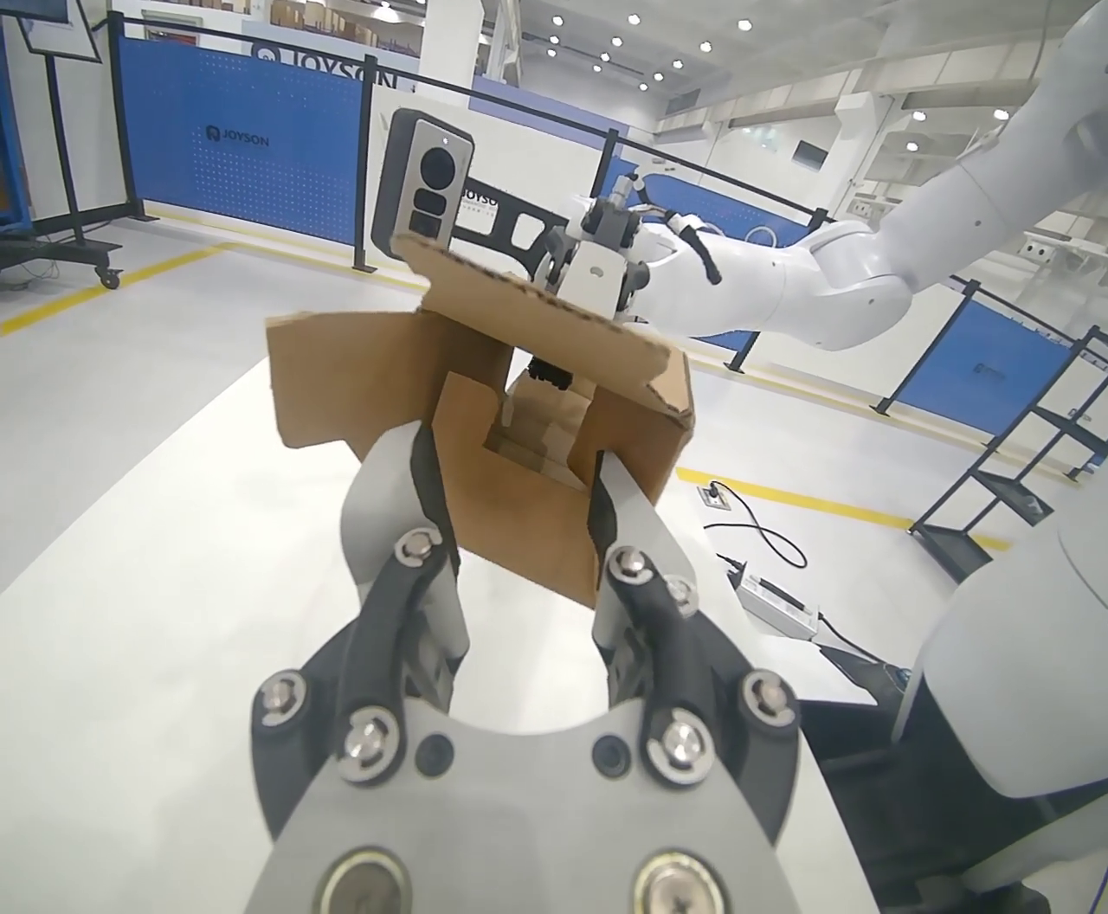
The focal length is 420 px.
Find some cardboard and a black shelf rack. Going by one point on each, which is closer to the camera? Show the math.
Cardboard: pixel (351, 376), depth ≈ 11.0 cm
Black shelf rack: pixel (952, 547), depth ≈ 177.6 cm
Comparison: 11.0 < 177.6
Closer: cardboard
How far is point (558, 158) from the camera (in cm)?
245.1
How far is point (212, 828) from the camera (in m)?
0.188
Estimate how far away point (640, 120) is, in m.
5.198
